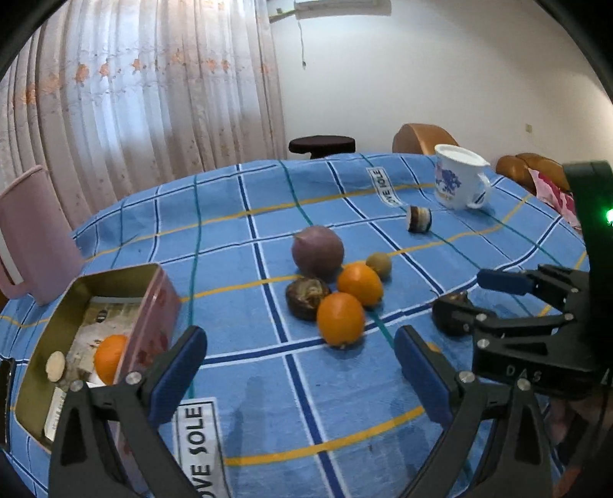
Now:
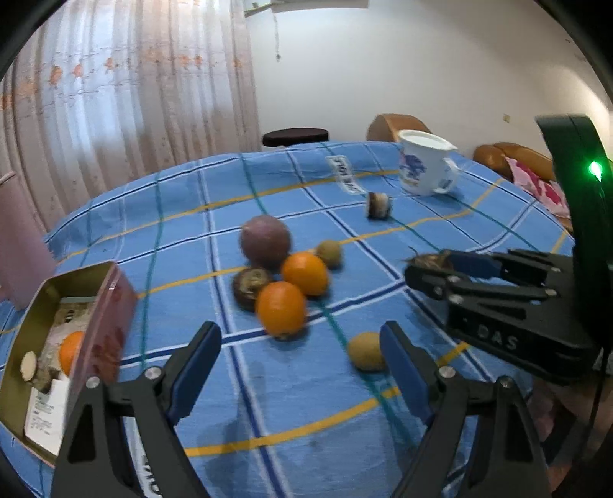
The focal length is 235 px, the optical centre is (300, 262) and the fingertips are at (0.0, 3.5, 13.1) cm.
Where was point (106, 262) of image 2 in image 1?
[151, 264]
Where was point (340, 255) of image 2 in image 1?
[390, 267]
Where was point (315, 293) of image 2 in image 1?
[370, 304]
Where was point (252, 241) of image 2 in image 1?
[308, 251]
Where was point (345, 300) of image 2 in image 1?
[395, 312]
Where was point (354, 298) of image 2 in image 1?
[404, 310]
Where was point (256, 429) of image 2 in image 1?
[317, 435]
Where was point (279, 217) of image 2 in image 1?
[328, 227]
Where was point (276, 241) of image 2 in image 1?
[332, 252]
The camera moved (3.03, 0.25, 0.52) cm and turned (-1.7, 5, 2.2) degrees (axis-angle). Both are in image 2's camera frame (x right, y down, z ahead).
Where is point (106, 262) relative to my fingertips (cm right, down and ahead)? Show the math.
In image 1: (151, 264)
Lens distortion: too large to triangulate
Estimated depth ≈ 17.3 cm
Right of the camera ≈ -19.0 cm
Down from the camera ≈ 0.0 cm
Offset = (right, down, depth) - fingertips = (-19.0, 0.0, 17.3) - (0.0, 3.5, 13.1) = (-19.0, -3.5, 4.2) cm
Would closing now pinch that exact spot? no
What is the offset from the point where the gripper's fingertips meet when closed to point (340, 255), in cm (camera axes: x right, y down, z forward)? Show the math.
In image 1: (390, 267)
Lens distortion: too large to triangulate
Estimated depth ≈ 21.8 cm
Right of the camera = (x - centre x) × depth / focal length = (340 - 300) × 21.8 / 235 = 3.7 cm
Down from the camera = (y - centre y) × depth / focal length = (255 - 262) × 21.8 / 235 = -0.6 cm
Offset = (right, down, depth) - fingertips = (3.7, -0.6, 21.8) - (0.0, 3.5, 13.1) = (3.7, -4.1, 8.7) cm
Would closing now pinch that exact spot? no
